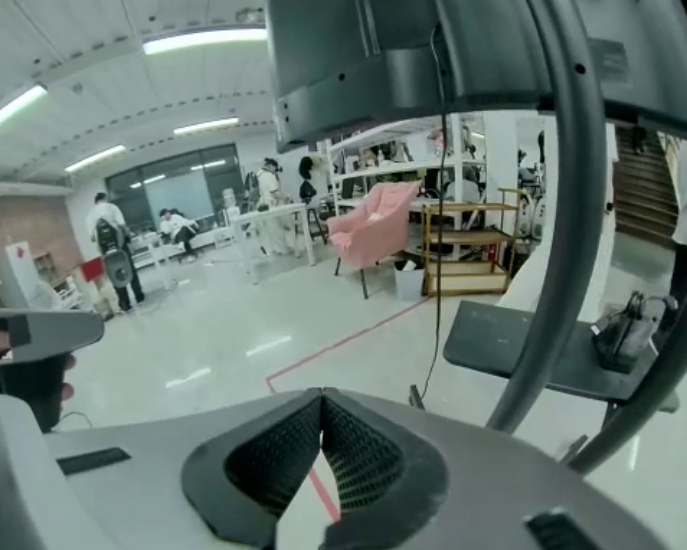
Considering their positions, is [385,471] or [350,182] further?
[350,182]

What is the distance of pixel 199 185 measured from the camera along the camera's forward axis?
438.0cm

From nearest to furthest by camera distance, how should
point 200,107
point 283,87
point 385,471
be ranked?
1. point 385,471
2. point 283,87
3. point 200,107

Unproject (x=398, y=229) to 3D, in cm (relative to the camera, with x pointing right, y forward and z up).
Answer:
(45.3, 176.7, 37.3)

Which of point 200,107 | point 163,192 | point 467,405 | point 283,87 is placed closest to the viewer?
point 283,87

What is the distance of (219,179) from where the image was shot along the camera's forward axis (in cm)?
458.7

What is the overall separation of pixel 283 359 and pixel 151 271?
4.182 metres

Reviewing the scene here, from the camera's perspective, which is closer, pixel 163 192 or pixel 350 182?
pixel 350 182

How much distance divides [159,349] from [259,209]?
1.742 metres

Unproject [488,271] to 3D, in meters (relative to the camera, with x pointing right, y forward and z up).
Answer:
(1.150, 1.574, 0.032)

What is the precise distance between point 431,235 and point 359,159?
212.9 centimetres

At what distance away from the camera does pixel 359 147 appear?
10.113ft

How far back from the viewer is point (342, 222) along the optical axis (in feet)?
6.641

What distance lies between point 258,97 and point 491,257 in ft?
14.930

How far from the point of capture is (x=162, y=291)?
2.541 meters

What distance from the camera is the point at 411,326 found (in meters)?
1.407

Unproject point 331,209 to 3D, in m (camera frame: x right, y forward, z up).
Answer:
(-0.191, 3.699, 1.140)

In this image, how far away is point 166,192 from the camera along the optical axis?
3.993m

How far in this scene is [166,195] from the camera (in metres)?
4.006

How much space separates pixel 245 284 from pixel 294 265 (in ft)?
2.213

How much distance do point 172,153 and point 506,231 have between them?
627.9cm

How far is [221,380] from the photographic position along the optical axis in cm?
109.6

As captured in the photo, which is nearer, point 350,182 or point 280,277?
point 280,277
